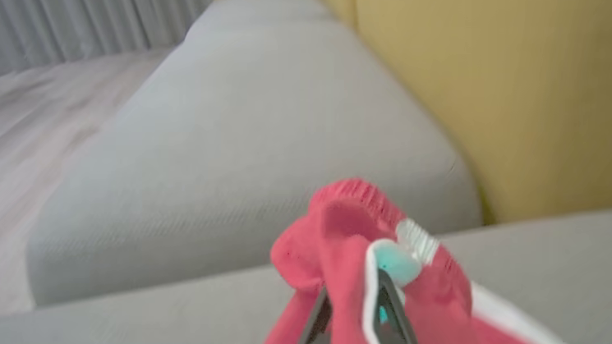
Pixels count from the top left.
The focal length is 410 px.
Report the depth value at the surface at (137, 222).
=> 469 millimetres
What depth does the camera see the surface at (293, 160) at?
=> 505 millimetres
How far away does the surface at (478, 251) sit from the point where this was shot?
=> 292 millimetres
